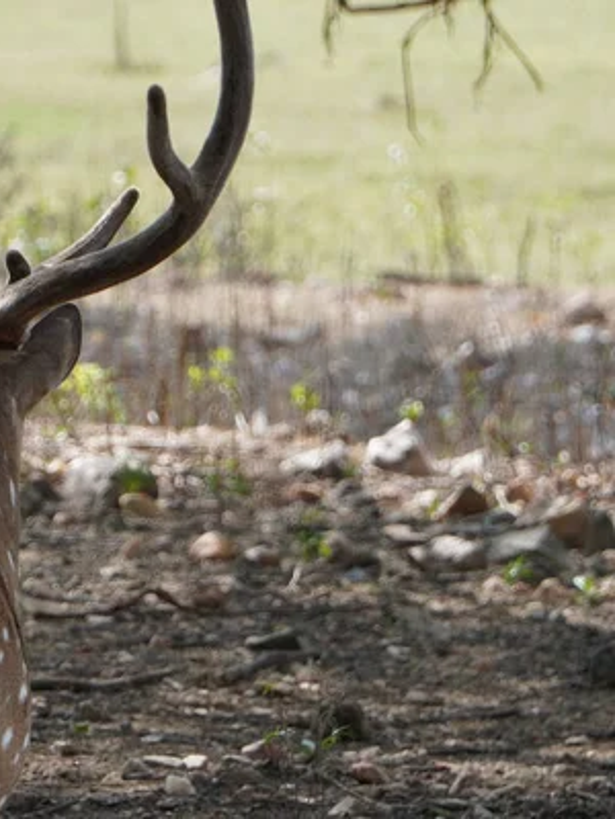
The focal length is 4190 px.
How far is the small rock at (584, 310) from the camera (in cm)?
2910.9
